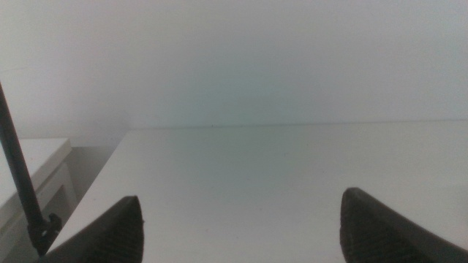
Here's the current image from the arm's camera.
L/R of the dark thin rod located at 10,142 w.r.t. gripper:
Left
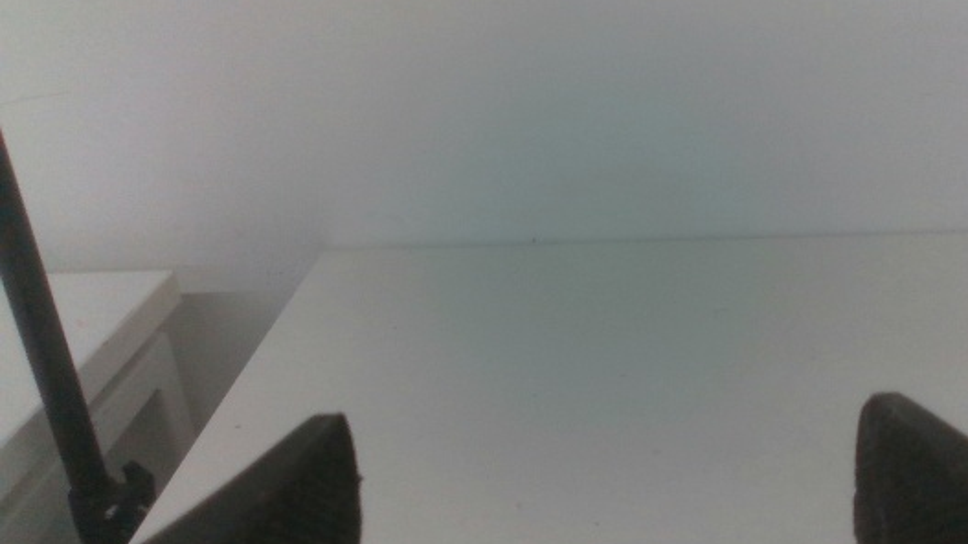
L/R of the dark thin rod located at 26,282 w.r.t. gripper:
Left
